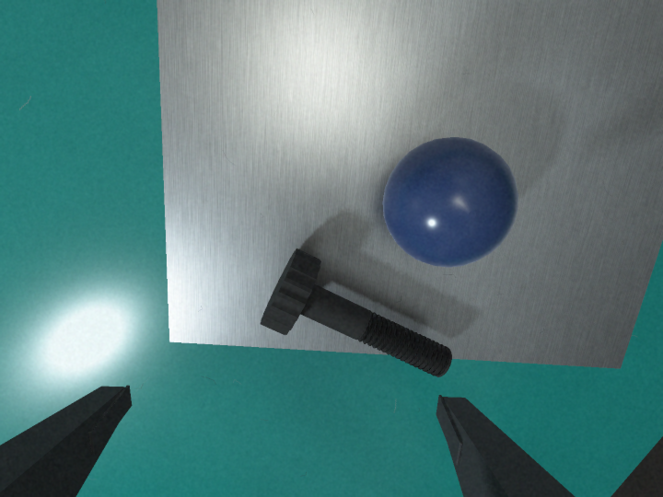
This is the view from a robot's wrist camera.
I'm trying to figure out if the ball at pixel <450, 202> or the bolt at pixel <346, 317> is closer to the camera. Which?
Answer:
The ball.
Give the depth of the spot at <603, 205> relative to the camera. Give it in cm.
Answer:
22.9 centimeters.
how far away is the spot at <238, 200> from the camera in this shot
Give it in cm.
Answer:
22.3 centimeters.
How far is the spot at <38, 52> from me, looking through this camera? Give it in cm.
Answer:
20.0 centimeters.
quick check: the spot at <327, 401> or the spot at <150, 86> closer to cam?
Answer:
The spot at <150, 86>.
